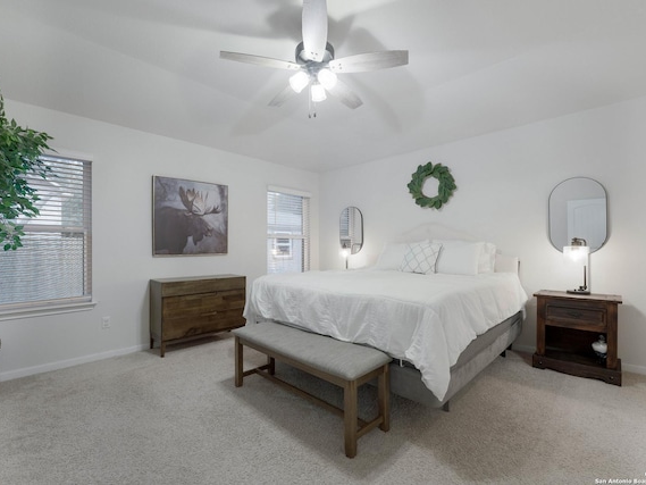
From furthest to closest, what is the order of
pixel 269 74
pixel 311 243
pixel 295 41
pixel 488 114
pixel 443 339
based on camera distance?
pixel 311 243 > pixel 488 114 > pixel 269 74 > pixel 295 41 > pixel 443 339

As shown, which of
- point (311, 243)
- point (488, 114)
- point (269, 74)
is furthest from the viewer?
point (311, 243)

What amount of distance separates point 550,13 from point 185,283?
12.3ft

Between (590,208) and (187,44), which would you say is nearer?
(187,44)

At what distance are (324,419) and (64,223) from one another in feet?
9.83

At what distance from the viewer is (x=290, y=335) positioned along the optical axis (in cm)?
231

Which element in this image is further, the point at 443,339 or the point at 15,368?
the point at 15,368

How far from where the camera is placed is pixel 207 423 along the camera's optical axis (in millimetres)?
2036

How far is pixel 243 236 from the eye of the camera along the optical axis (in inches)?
173

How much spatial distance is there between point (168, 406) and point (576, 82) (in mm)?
4150

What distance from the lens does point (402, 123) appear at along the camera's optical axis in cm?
350

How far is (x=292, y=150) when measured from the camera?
4366 millimetres

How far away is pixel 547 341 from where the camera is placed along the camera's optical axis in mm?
3137

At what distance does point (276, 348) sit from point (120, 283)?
87.4 inches

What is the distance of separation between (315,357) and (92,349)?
262cm

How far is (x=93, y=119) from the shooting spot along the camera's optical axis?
3139 mm

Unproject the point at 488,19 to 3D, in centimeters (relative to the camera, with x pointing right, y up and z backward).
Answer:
(107, 143, -196)

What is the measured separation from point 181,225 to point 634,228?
466cm

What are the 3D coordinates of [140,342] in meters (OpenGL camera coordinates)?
(-2.03, -1.11, -3.47)

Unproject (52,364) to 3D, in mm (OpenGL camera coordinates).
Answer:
(-2502, -1126, -2913)

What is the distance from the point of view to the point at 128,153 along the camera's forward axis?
11.1 feet

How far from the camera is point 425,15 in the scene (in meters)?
1.95
